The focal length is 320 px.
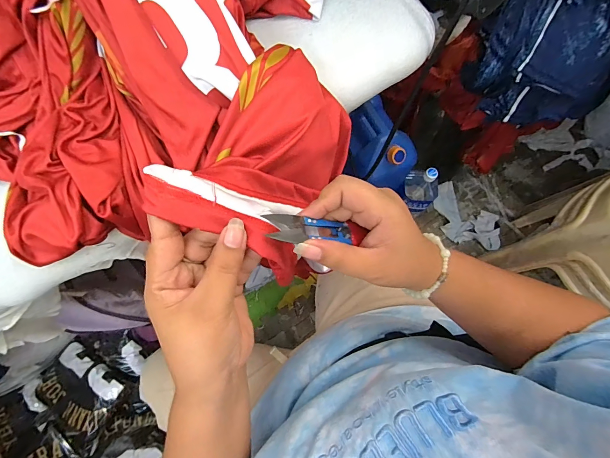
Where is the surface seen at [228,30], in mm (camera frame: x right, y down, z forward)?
(-70, -182, 290)

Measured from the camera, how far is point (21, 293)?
1.197 feet

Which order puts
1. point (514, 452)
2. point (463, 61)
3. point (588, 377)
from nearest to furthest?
point (514, 452) → point (588, 377) → point (463, 61)

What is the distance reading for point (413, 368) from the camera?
0.949 ft

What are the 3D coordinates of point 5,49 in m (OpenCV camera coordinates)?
(-0.293, -0.175, 0.310)

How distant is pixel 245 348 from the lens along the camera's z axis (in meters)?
0.242

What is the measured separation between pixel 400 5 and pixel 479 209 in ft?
2.920

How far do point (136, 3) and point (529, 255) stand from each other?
2.774ft

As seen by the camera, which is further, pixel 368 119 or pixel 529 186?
pixel 529 186

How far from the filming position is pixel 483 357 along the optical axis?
0.334m

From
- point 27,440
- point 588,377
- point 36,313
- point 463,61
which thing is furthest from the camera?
point 27,440

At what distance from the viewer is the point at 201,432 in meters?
0.232

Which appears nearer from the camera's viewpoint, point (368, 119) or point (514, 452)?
point (514, 452)

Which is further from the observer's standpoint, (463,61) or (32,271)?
(463,61)

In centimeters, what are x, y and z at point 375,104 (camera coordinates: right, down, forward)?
(17.3, -30.6, 77.9)

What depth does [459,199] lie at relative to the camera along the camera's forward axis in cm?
113.1

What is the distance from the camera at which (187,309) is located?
0.679ft

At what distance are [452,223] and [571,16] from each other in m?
0.649

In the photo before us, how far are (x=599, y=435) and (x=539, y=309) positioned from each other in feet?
0.474

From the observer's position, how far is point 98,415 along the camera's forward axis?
844mm

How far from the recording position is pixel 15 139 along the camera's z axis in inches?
13.07

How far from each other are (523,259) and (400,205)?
0.685 meters

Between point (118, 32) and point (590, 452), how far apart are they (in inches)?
16.95
